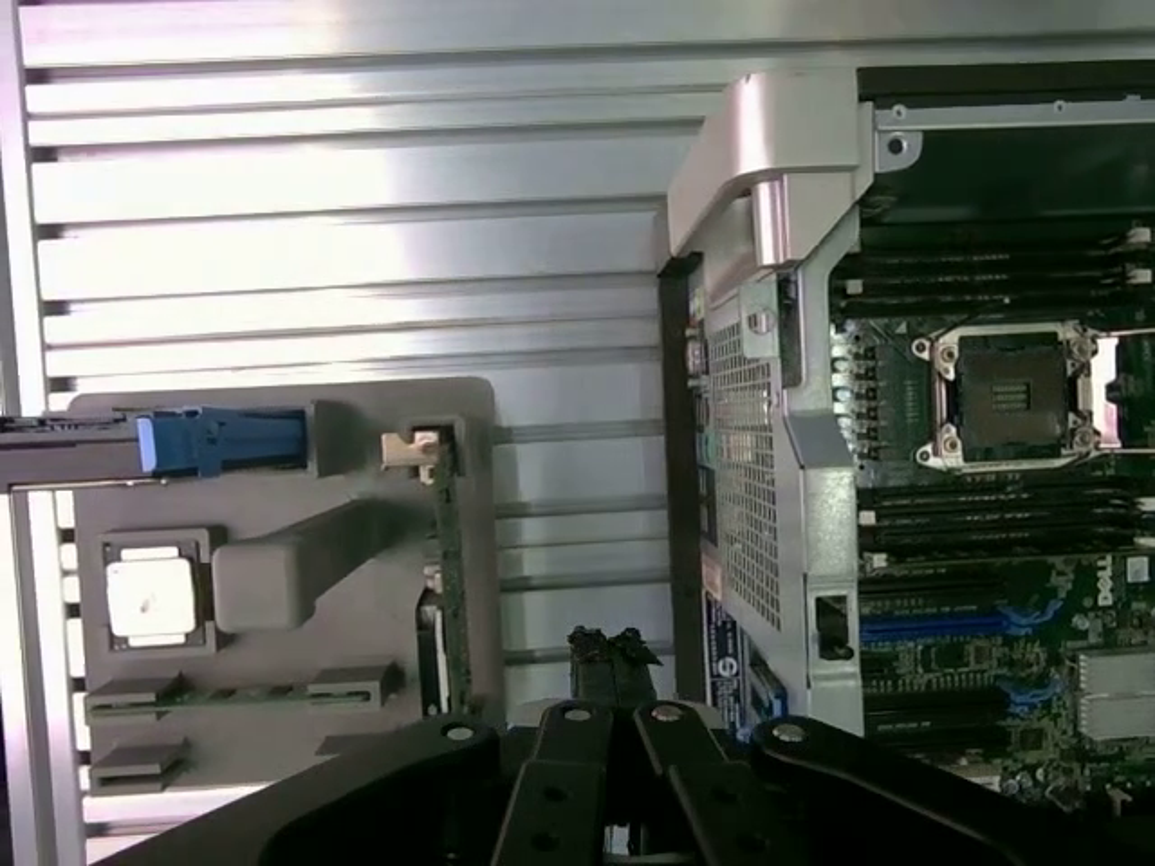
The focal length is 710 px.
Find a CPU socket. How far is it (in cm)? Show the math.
Pixel: (1013, 388)
Edge pixels: (931, 400), (1092, 395)
Apparent size = √((1092 - 931)² + (400 - 395)²) = 161 px
Physical size ≈ 8.3 cm
Depth = focal length × physical size / apparent size = 710 × 8.3 / 161 = 36.6 cm
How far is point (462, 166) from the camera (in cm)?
37.2
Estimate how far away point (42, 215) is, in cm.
36.8
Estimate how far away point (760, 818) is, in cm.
7.8
